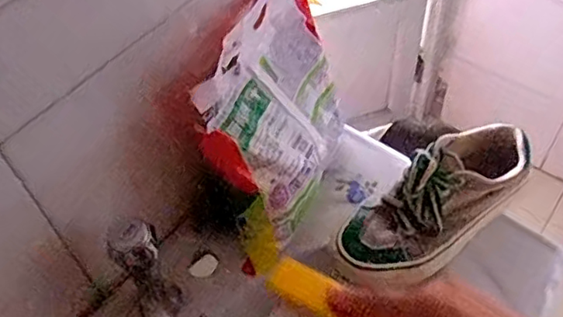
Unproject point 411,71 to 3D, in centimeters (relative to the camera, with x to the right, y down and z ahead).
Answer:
(33.6, -22.6, 149.9)

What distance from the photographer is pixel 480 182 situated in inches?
22.62

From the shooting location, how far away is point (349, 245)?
1.882 feet

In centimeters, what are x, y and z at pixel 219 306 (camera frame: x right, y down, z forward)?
(-6.3, 15.0, 58.8)

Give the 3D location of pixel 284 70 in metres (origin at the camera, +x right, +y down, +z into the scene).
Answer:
(0.004, -0.090, 0.594)

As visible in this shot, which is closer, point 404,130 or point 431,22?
point 431,22

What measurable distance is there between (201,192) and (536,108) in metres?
1.093

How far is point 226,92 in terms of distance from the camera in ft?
1.664

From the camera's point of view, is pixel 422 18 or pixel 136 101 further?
pixel 422 18

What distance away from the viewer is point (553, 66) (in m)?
1.294

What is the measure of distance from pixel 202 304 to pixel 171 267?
0.048m

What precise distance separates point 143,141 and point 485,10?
1.024m

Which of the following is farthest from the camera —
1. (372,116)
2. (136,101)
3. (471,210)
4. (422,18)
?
(372,116)

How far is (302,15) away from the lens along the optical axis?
60.1cm

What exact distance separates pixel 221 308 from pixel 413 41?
1019mm

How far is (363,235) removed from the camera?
1.886ft

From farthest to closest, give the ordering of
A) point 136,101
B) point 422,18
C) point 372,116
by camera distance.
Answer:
1. point 372,116
2. point 422,18
3. point 136,101

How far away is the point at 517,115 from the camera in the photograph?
1.448 m

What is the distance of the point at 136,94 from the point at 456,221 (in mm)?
330

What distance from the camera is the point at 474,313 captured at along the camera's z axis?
373mm

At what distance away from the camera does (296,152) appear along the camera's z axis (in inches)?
22.13

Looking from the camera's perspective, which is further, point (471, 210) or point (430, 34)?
point (430, 34)

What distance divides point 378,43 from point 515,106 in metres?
0.377
